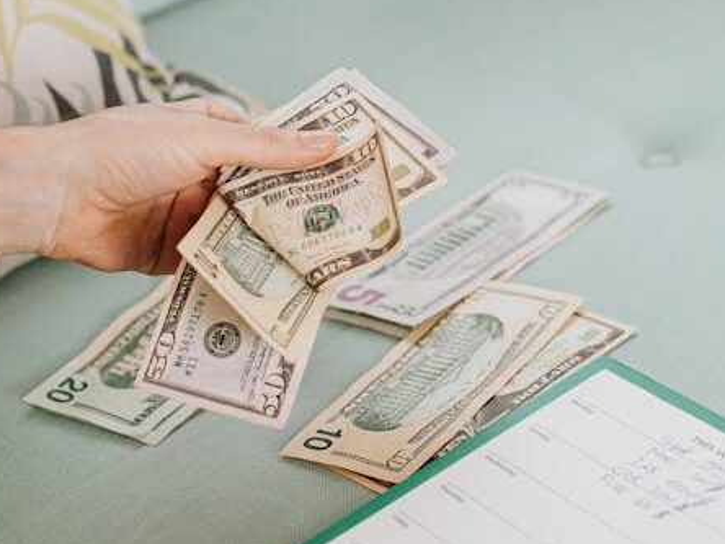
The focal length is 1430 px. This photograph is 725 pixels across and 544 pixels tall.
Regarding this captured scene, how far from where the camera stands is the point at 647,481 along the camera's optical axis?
95 cm

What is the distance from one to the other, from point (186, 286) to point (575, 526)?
0.35 m

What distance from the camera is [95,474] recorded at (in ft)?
3.46

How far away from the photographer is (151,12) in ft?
5.47

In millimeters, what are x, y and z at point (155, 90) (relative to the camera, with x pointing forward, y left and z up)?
(1330, 190, 167)

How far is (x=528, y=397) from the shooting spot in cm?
106

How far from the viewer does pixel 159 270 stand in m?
1.15

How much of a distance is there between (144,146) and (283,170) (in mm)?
101

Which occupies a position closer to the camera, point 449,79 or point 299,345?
point 299,345

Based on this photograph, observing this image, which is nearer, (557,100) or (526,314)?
(526,314)

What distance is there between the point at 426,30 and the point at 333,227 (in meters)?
0.57

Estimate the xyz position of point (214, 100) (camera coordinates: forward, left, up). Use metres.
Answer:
(1.25, 0.13, 0.15)

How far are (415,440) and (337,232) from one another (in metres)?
0.17

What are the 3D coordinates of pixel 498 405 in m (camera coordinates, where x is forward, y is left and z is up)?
(1.05, -0.10, -0.10)

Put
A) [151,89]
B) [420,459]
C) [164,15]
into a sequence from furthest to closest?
1. [164,15]
2. [151,89]
3. [420,459]

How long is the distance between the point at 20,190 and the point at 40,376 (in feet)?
0.63

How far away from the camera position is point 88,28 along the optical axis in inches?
51.1

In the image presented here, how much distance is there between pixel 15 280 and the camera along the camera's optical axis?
51.0 inches

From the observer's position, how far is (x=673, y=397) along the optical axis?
40.0 inches

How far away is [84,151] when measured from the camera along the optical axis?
1.04 m

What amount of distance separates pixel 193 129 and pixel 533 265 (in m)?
0.33

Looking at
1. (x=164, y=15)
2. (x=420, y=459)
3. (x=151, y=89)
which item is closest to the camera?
(x=420, y=459)
